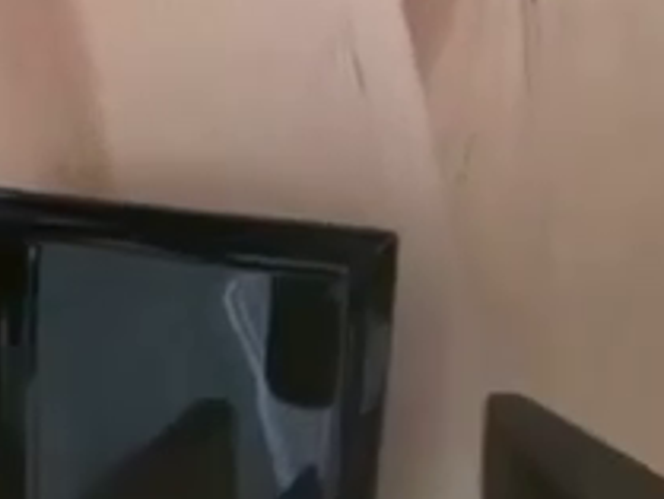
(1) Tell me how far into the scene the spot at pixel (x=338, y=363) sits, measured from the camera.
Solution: It's about 11.7 centimetres away.
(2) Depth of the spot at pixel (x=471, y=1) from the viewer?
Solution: It's roughly 11.9 centimetres from the lens.
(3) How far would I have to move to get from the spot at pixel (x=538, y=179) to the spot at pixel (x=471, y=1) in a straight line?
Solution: Approximately 2.2 centimetres.
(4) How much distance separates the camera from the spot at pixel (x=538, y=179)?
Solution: Looks like 12.0 centimetres.
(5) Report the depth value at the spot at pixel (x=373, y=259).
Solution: 11.5 centimetres or so.
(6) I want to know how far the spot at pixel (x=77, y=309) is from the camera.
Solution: Its depth is about 12.5 centimetres.
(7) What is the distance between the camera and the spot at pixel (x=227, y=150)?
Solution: It's 13.1 centimetres away.
